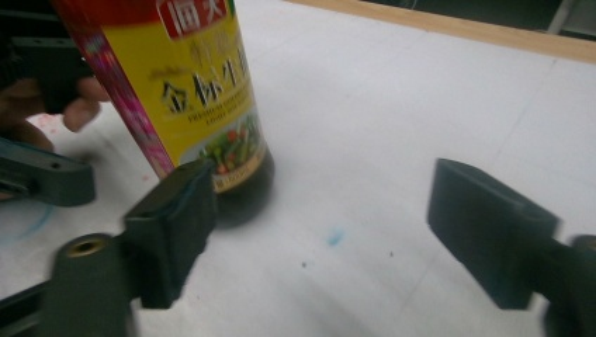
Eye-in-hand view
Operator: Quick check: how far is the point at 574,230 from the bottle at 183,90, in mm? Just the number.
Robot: 200
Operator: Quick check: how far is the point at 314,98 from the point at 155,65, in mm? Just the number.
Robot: 170
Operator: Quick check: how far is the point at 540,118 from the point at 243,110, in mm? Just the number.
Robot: 216
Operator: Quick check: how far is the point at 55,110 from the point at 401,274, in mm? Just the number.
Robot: 229
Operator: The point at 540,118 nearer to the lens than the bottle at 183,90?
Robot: No
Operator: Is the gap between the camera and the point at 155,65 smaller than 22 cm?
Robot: Yes
